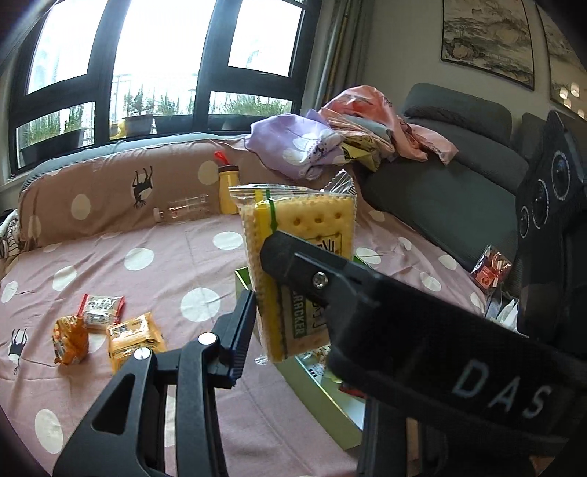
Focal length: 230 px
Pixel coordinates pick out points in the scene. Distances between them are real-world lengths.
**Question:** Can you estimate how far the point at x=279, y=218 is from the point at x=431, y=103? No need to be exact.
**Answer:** 114cm

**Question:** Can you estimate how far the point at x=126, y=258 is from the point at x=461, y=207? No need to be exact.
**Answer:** 98cm

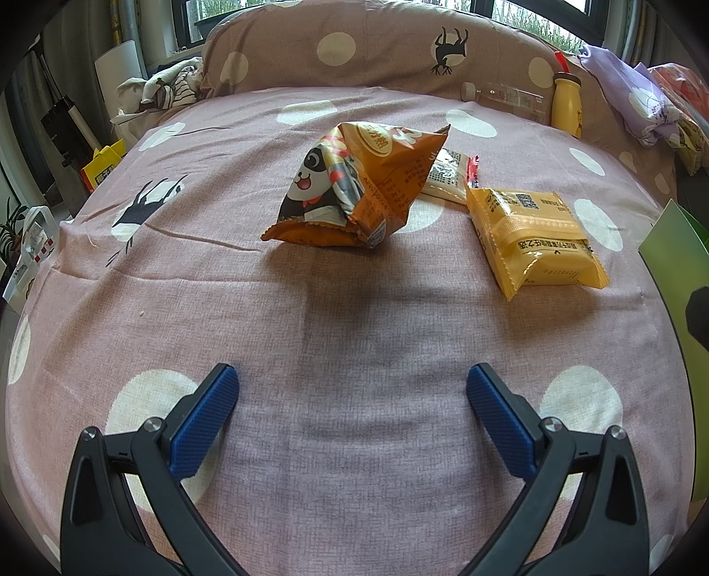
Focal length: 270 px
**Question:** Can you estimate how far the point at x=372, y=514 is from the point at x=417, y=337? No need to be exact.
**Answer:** 8cm

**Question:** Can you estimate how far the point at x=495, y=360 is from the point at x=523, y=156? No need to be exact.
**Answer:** 24cm

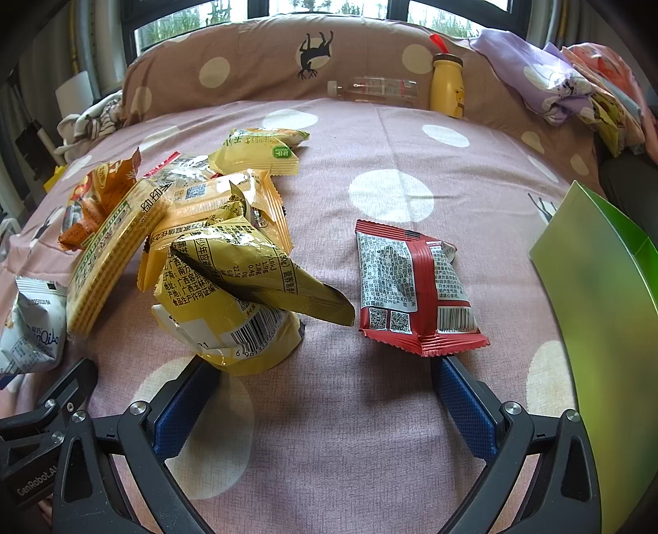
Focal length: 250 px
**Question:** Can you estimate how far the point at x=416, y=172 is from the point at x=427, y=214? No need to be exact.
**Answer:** 6cm

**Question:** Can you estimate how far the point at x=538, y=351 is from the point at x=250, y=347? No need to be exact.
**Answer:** 15cm

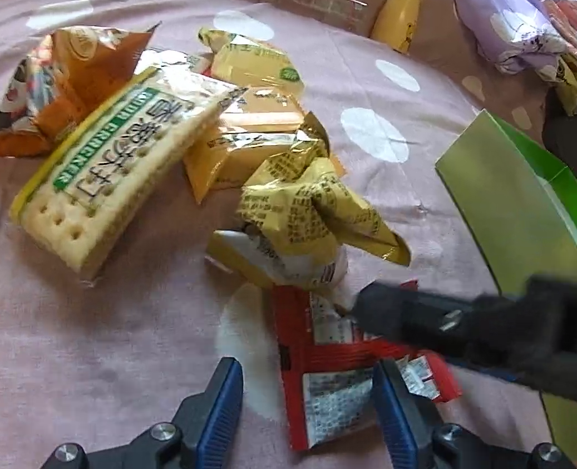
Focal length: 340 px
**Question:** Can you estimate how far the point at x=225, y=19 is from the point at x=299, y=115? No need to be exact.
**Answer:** 21cm

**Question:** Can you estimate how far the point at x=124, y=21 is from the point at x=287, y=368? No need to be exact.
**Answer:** 32cm

